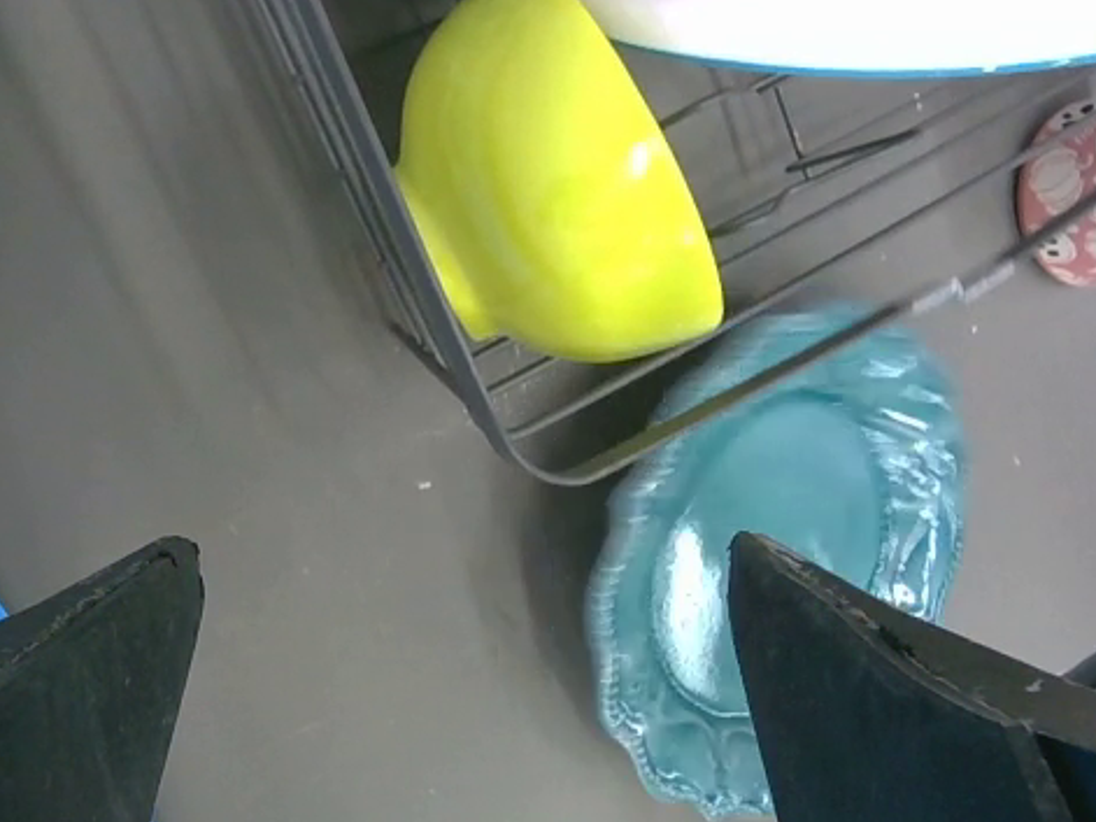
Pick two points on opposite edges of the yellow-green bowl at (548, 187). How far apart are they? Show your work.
True span: about 9.6 cm
Edges: (460, 2), (620, 361)
Span in the image = sqrt((620 - 460)^2 + (361 - 2)^2) = 393 px
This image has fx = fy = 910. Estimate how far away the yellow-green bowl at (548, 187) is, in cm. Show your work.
Depth = focal length * true span / span in the image = 910 * 9.6 / 393 = 22.2 cm
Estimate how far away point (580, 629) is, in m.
0.355
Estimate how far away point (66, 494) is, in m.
0.280
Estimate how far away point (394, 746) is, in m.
0.330
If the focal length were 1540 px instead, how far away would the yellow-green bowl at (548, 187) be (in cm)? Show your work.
Depth = focal length * true span / span in the image = 1540 * 9.6 / 393 = 37.6 cm
